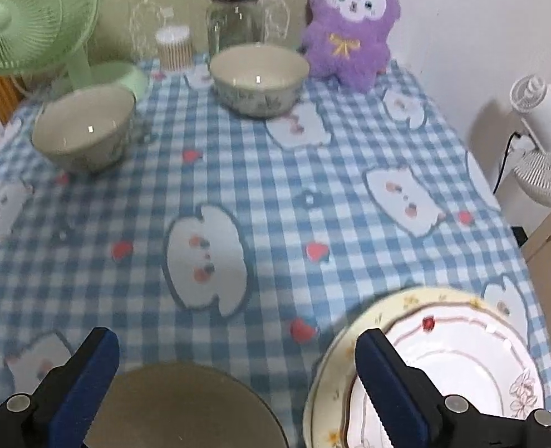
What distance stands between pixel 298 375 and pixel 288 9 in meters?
0.532

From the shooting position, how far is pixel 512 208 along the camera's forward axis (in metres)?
1.079

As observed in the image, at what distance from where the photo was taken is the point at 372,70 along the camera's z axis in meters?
0.470

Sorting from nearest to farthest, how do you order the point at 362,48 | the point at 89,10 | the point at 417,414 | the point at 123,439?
1. the point at 417,414
2. the point at 123,439
3. the point at 89,10
4. the point at 362,48

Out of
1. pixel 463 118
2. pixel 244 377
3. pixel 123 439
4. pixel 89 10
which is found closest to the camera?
pixel 123 439

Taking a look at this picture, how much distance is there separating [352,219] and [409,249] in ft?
0.220

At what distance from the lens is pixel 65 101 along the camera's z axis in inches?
13.53

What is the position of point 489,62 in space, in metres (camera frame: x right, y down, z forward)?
(0.479, -0.354, 0.586)

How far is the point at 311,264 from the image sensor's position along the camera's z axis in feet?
1.020

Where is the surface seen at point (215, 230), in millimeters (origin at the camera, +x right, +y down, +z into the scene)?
(-57, 7, 325)

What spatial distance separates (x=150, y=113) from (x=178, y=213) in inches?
7.29

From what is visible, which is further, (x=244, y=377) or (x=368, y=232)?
(x=368, y=232)

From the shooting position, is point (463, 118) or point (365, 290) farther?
point (463, 118)

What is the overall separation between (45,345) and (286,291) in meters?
0.224

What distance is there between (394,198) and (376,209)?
0.034m

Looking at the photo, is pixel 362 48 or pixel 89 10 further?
pixel 362 48

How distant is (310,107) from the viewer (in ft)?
1.476

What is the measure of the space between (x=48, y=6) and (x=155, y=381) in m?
0.357

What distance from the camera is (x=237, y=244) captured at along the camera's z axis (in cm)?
31.8

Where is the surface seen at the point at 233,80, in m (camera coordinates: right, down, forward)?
(-0.051, -0.188, 0.420)

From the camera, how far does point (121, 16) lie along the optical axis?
44.8 centimetres

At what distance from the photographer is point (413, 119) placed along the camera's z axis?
44.7 centimetres

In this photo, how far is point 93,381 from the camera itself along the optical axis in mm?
82
